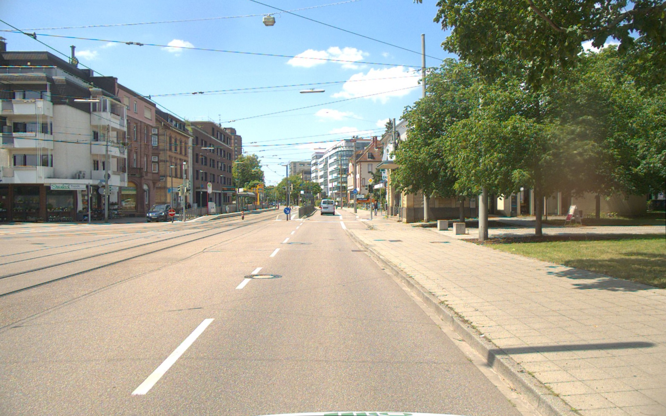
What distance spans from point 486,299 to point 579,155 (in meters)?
11.6

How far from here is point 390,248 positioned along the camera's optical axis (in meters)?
18.5

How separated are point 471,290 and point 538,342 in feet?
10.9

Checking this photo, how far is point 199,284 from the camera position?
10.8 metres

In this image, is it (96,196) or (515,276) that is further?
(96,196)

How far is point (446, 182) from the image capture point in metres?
33.9

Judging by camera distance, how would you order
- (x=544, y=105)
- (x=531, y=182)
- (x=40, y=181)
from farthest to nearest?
(x=40, y=181) → (x=544, y=105) → (x=531, y=182)

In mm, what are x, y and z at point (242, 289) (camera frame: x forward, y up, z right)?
(9992, -1439, -1715)

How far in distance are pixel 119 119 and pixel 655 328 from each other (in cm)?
5930

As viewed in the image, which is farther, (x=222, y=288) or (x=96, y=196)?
(x=96, y=196)

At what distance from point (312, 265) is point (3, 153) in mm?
47185

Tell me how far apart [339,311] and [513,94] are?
14.4 m

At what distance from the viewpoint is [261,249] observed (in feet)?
63.9

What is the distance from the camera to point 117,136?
206ft

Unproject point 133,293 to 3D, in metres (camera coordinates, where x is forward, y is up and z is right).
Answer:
(9.84, -1.49, -3.61)

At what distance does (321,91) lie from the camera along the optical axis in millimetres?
38350

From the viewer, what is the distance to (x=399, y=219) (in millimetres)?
42639

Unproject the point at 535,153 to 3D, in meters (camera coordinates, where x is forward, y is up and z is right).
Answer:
(19.73, 1.74, 6.93)

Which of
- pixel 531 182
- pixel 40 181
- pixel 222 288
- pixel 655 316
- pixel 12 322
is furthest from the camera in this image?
pixel 40 181

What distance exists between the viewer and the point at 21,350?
20.0 feet

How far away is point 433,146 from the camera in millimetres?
31492

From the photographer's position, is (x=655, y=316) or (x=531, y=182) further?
(x=531, y=182)

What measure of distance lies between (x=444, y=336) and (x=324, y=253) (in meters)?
11.7
